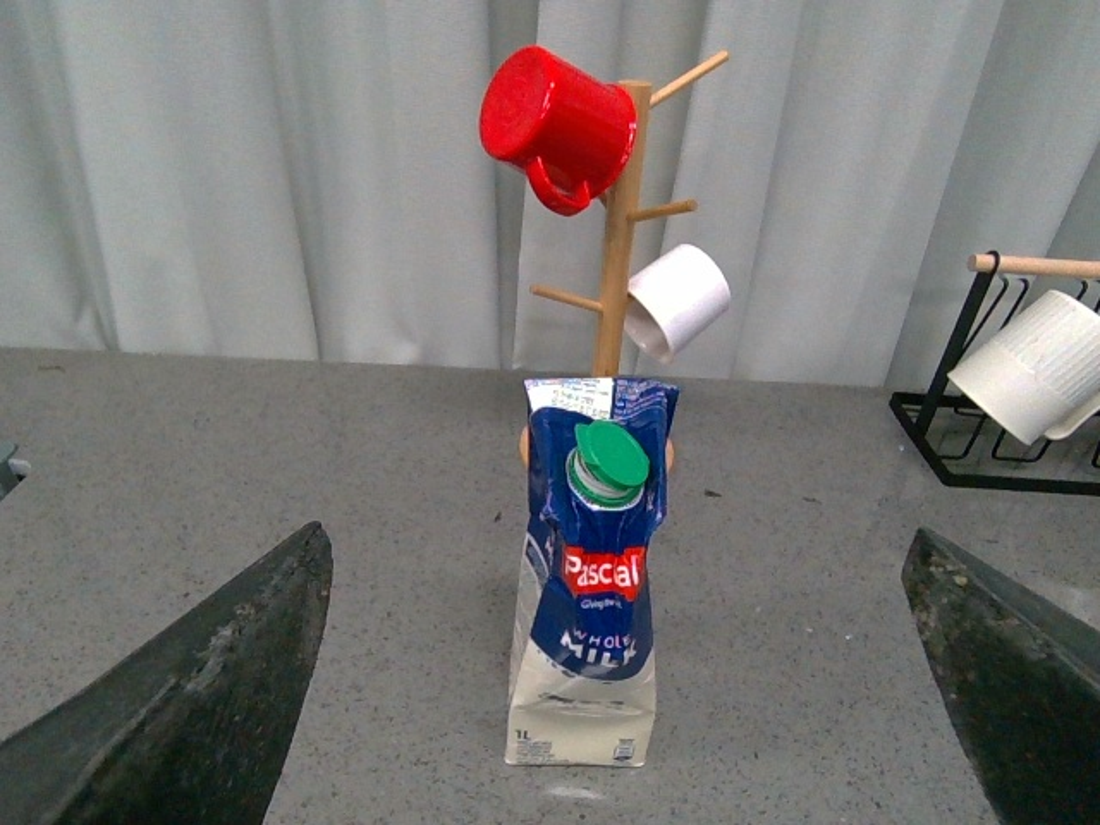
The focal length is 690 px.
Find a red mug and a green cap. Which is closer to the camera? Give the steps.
Red mug: pixel (559, 124), depth: about 38.0 cm
Green cap: pixel (609, 464), depth: about 25.7 cm
Compare the depths: 25.7 < 38.0
Closer to the camera: green cap
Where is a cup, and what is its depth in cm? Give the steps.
Location: (1033, 377)
Edges: (1006, 325), (1085, 421)
Apparent size = sqrt((1085 - 1006)^2 + (421 - 325)^2) = 124 px
Actual size: about 9.7 cm
Depth = focal length * actual size / apparent size = 690 * 9.7 / 124 = 54.0 cm
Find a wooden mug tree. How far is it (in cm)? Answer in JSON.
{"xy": [621, 198], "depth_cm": 45.6}
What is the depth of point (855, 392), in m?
0.705
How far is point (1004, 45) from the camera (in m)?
0.556
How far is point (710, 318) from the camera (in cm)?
52.4
